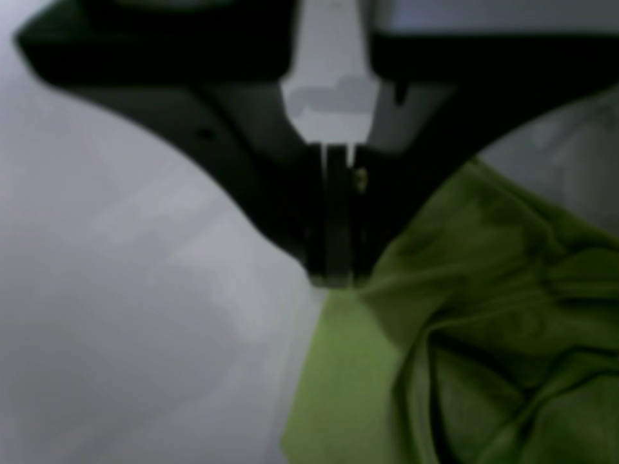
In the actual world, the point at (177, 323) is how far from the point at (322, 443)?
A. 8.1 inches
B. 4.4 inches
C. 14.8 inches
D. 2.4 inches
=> B
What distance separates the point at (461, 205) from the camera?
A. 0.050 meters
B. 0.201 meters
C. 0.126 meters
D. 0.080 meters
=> B
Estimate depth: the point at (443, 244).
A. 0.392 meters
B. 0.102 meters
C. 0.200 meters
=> C
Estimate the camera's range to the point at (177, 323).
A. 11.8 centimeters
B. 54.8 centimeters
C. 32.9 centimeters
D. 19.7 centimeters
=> D
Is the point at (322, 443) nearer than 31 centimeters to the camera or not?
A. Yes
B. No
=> A
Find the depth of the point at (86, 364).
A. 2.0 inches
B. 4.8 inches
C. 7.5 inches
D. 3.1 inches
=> C
